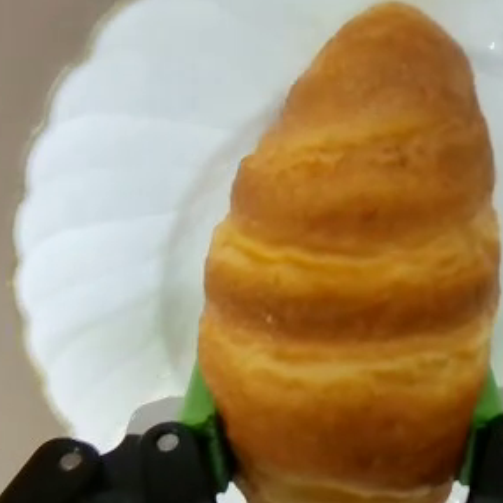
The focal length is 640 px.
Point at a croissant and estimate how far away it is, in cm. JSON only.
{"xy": [352, 264], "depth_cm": 11.6}
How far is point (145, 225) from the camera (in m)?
0.152
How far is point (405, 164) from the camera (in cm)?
11.4
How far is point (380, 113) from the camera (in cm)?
11.5
